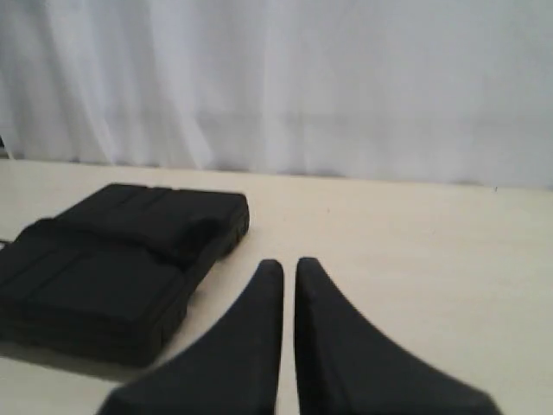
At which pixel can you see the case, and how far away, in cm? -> (104, 269), 40.4 centimeters
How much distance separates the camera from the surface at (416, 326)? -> 40.5 centimeters from the camera.
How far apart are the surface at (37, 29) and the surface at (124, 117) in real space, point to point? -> approx 20.2 centimeters
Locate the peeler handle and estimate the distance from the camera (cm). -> This photo doesn't show any peeler handle.
